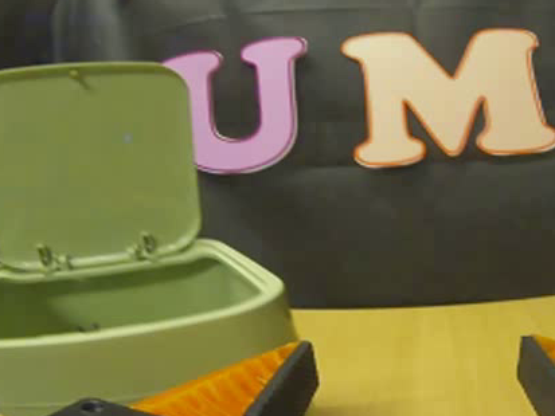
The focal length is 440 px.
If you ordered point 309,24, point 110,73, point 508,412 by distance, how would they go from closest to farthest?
point 110,73 → point 508,412 → point 309,24

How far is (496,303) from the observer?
0.695 meters

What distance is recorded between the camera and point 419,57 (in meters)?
0.641

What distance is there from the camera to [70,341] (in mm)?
181

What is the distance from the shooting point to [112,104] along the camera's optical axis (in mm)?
327

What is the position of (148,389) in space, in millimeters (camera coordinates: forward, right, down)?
(197, -74, 105)

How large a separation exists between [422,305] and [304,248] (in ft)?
0.827

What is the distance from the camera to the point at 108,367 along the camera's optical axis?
7.43 inches

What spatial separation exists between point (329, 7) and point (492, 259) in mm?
608

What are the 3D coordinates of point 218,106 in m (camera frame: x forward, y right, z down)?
(0.768, -0.117, -0.207)

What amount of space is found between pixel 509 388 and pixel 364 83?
1.918ft

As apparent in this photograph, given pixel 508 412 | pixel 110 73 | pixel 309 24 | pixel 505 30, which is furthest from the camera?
pixel 309 24

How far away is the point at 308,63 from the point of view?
70.4 centimetres

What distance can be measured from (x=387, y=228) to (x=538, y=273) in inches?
11.88

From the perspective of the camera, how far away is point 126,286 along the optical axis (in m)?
0.374

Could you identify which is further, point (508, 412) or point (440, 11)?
point (440, 11)

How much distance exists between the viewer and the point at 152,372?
0.644 feet

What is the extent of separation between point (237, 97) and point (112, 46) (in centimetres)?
37.1

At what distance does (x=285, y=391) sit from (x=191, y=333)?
87mm

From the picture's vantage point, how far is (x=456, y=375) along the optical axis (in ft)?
1.711

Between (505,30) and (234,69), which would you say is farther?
(234,69)

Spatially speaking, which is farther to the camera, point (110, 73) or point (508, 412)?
point (508, 412)

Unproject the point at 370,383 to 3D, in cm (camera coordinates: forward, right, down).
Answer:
(54.1, 11.2, 28.1)
